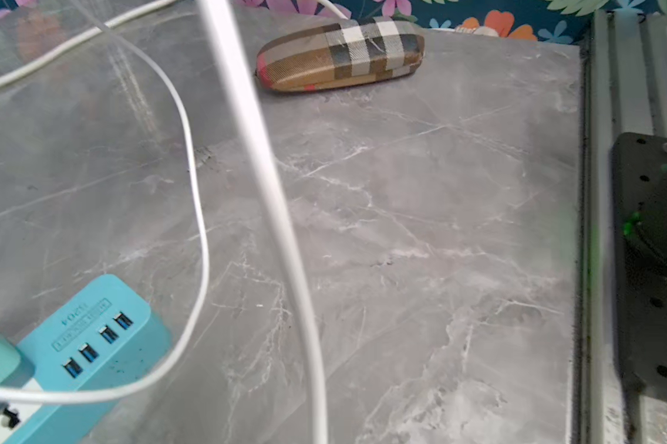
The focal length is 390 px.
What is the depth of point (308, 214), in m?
0.294
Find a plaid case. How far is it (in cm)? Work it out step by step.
Pixel: (369, 50)
Edges: (257, 67), (424, 42)
Span in the image = sqrt((424 - 257)^2 + (67 - 42)^2) = 169 px
Real span: about 16.2 cm
Depth = focal length * real span / span in the image = 390 * 16.2 / 169 = 37.4 cm
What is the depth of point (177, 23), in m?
0.499
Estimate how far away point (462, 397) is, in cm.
21.2
